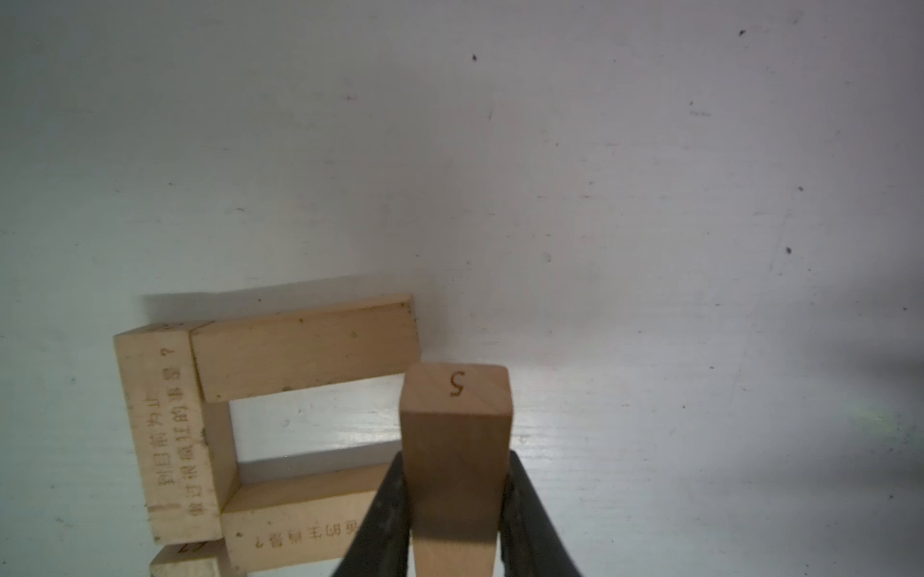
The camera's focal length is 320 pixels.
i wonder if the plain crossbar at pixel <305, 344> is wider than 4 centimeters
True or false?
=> false
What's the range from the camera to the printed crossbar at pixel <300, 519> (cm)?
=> 12.1 centimeters
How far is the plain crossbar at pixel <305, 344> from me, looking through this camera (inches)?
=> 4.4 inches
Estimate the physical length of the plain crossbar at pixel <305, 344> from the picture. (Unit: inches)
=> 3.0 inches
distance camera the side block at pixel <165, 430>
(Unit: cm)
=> 11.2 centimeters
